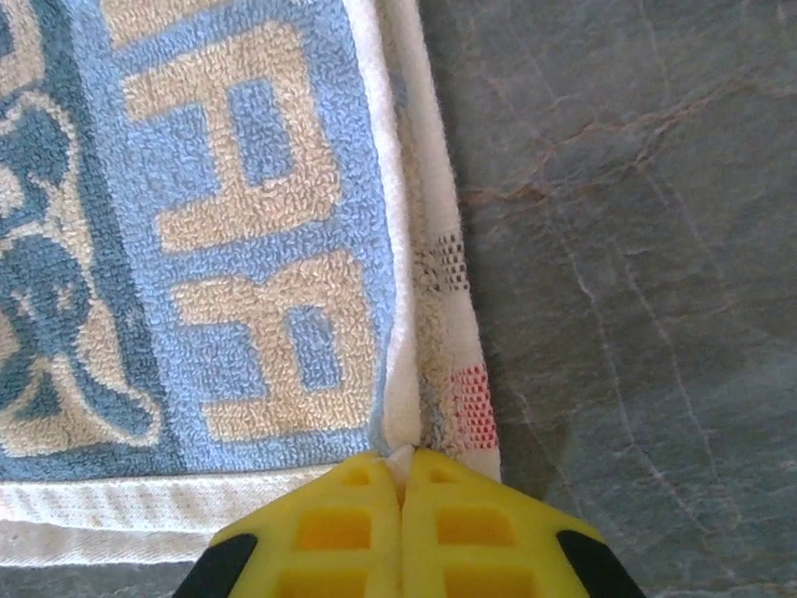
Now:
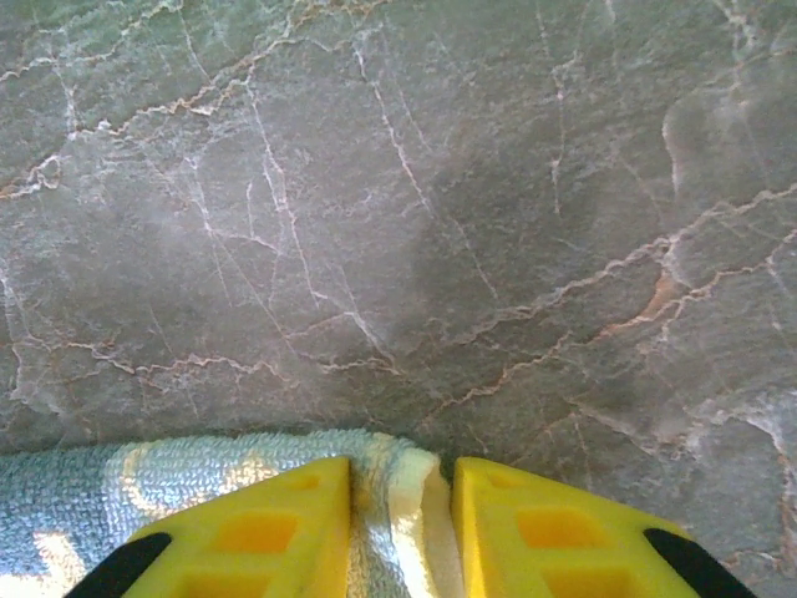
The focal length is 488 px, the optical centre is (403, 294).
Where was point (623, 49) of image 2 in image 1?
out of view
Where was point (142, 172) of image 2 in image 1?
out of view
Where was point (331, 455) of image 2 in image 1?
moved
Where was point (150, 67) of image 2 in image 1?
out of view
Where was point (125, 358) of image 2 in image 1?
out of view
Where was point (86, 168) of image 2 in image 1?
out of view
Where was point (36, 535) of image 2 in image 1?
out of view
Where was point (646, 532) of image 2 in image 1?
on the gripper
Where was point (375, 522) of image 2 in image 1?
moved
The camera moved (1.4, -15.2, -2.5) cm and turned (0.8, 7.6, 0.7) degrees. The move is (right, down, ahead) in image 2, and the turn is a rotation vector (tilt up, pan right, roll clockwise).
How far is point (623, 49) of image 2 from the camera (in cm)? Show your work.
Match in image 1: out of view, so can't triangulate
Estimated depth: about 7.6 cm
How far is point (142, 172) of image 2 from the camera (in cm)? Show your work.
Match in image 1: out of view, so can't triangulate
Estimated depth: about 9.5 cm
